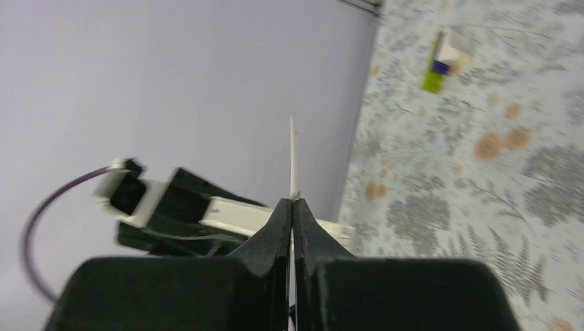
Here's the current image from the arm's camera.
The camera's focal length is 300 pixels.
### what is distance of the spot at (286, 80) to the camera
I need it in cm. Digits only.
79.7

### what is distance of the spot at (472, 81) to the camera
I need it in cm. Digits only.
45.0

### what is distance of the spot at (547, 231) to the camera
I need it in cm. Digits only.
32.1

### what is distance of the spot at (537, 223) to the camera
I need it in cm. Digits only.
33.1

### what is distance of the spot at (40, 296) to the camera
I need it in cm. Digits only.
68.5

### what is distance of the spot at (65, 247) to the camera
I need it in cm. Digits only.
68.9

